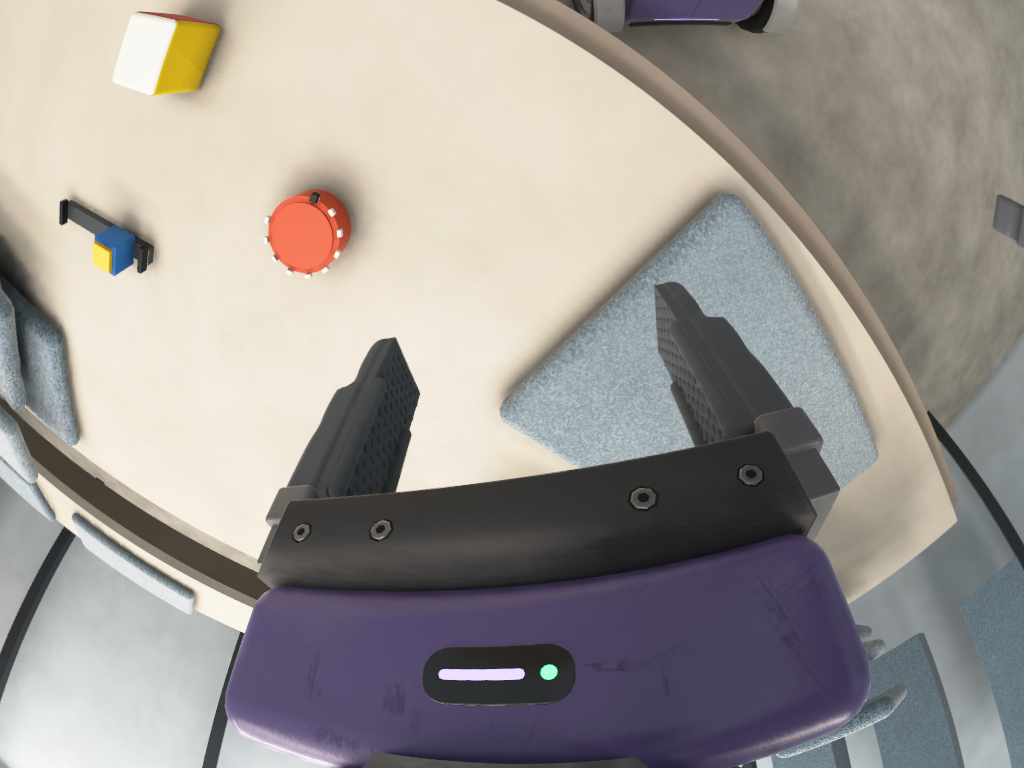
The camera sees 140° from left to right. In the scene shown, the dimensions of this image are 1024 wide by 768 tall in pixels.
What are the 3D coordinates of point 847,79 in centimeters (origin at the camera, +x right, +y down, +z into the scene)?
(116.3, -105.6, 83.1)

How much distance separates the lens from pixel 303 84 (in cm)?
33.7

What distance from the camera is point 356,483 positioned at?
106mm

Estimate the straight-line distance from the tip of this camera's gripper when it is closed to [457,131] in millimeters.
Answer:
344

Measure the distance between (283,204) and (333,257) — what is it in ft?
0.281

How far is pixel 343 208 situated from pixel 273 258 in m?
0.100

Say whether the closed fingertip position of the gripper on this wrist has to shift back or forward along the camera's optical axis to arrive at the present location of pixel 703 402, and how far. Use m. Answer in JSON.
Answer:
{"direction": "back", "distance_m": 0.049}

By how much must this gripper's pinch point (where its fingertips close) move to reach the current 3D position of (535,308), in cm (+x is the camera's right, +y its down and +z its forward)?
(2.3, -7.7, 35.3)

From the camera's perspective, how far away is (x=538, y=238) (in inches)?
17.83

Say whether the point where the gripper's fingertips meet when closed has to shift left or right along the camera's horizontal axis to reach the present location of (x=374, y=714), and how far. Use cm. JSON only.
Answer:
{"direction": "left", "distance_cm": 2.3}

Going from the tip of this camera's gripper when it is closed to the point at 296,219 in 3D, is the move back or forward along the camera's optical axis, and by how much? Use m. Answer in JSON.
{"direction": "forward", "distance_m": 0.236}

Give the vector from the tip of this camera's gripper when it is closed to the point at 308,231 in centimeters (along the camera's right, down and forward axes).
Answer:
(-22.8, -15.1, 24.5)

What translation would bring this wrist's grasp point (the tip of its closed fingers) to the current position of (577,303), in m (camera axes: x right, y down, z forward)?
(0.074, -0.083, 0.348)

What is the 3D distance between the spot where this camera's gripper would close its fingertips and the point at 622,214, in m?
0.350

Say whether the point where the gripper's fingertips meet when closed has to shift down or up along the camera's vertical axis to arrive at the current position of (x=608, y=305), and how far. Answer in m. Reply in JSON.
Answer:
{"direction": "up", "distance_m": 0.076}

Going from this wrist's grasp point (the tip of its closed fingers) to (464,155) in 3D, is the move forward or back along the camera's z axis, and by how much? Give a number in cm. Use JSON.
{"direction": "forward", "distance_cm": 24.4}

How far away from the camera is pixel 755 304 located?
17.40 inches

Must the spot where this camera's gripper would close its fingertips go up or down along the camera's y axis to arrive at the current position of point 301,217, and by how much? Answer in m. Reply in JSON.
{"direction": "up", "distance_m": 0.164}

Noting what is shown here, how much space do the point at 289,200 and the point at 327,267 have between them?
0.293 feet

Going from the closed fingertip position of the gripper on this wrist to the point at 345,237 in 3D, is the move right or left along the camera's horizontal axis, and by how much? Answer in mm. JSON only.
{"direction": "left", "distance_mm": 193}
